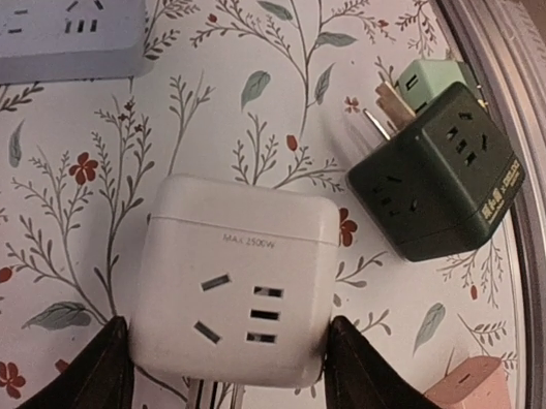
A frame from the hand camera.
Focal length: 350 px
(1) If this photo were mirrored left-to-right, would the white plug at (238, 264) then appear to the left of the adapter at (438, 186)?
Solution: no
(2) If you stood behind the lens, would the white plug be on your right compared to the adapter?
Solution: no
